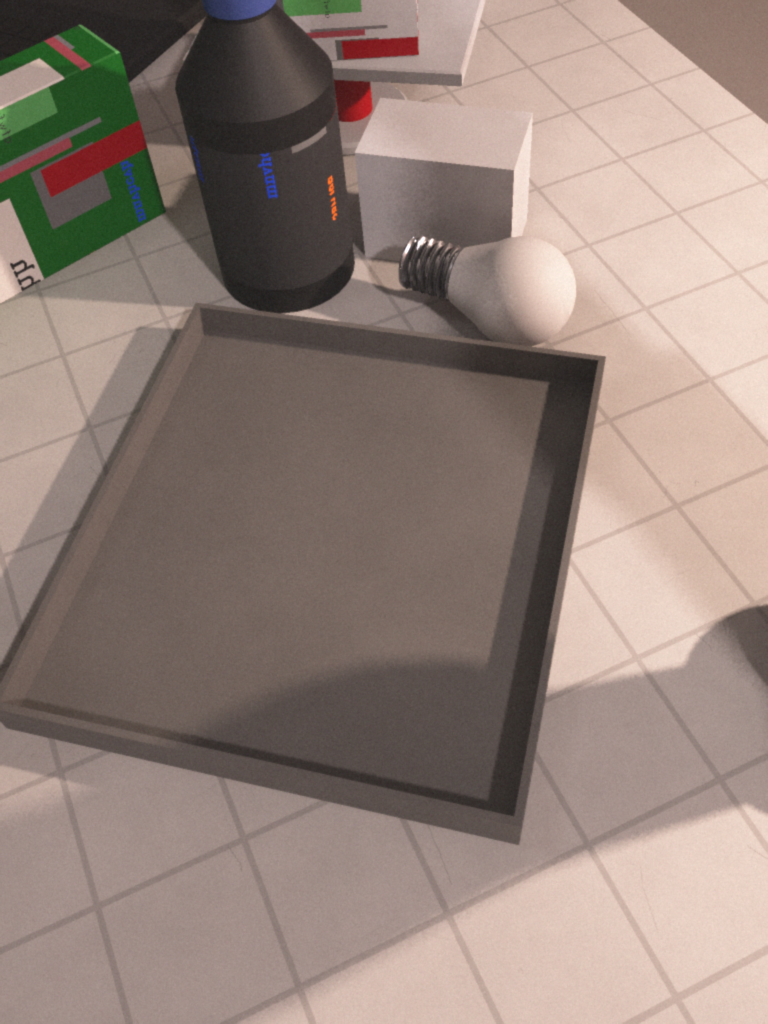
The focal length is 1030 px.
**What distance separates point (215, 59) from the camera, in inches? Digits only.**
16.5

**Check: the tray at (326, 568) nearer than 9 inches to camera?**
No

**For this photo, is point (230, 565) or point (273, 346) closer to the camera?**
point (230, 565)

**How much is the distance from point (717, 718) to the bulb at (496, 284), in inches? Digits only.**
8.0

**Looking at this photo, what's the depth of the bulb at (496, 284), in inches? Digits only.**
17.7

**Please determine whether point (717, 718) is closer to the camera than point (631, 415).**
Yes

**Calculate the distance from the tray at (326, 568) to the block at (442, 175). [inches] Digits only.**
7.7

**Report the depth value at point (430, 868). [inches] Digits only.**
13.6

